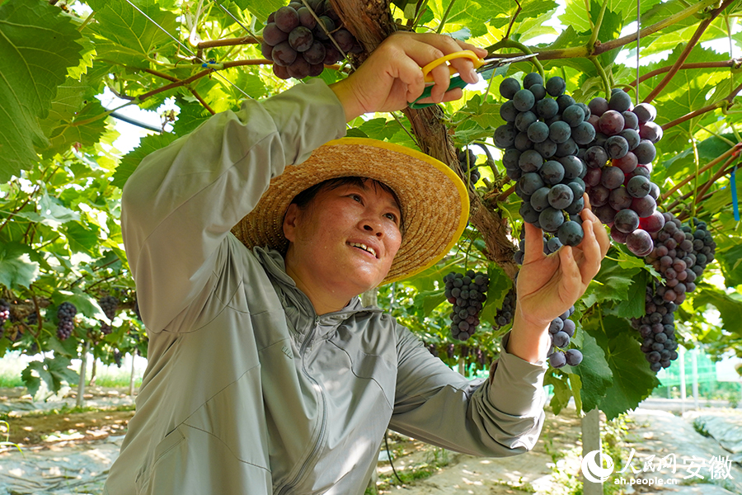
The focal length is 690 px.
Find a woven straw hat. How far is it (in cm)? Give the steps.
Location: (383, 166)
Edge pixels: (263, 194), (467, 204)
Apparent size = √((467 - 263)² + (204 - 194)²) = 204 px
Actual size ≈ 37.9 cm
Depth = focal length × actual size / apparent size = 690 × 37.9 / 204 = 128.2 cm
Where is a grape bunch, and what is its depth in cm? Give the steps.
Location: (545, 152)
Edge pixels: (530, 73), (565, 244)
Apparent size = √((565 - 530)² + (244 - 73)²) = 175 px
Actual size ≈ 18.9 cm
Depth = focal length × actual size / apparent size = 690 × 18.9 / 175 = 74.5 cm
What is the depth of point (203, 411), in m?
0.94
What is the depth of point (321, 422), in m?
1.03
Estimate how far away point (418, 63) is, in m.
0.78
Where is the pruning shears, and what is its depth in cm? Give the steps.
Location: (457, 79)
Edge pixels: (409, 106), (536, 54)
Apparent size = √((536 - 409)² + (106 - 54)²) = 137 px
Actual size ≈ 15.9 cm
Depth = focal length × actual size / apparent size = 690 × 15.9 / 137 = 80.1 cm
